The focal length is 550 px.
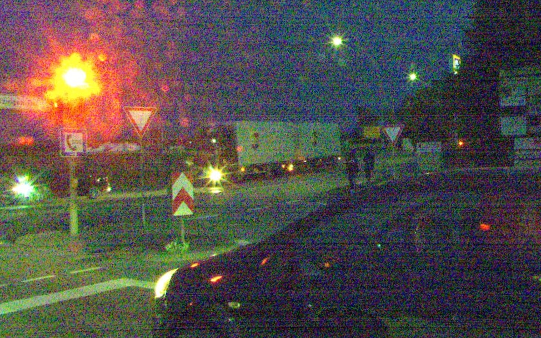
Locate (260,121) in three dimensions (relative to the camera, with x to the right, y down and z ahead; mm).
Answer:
(-596, -3183, 38230)

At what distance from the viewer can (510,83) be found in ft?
78.7

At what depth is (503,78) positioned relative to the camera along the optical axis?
2453cm

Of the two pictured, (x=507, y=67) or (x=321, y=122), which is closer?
(x=507, y=67)

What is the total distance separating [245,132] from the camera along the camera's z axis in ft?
120

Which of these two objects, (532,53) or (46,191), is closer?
(532,53)

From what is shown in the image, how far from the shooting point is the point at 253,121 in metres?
37.4

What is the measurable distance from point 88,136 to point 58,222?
15.3 ft

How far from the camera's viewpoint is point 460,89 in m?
24.9

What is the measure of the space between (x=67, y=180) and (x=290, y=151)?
61.8 feet

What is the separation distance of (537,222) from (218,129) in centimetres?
3401

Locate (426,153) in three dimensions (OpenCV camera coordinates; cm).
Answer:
(817, -79, 2758)

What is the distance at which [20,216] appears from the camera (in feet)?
59.5

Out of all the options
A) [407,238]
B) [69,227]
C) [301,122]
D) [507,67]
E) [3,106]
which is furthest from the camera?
[301,122]

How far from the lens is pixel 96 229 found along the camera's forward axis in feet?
43.6

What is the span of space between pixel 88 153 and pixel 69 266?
4311mm

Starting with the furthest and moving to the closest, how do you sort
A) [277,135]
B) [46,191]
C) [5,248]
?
[277,135] → [46,191] → [5,248]

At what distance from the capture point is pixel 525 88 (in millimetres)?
23585

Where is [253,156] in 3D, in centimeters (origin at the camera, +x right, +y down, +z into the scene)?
(-105, -84, 3722)

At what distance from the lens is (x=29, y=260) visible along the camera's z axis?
32.2ft

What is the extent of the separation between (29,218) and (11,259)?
328 inches

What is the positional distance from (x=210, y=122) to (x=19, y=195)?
1451cm
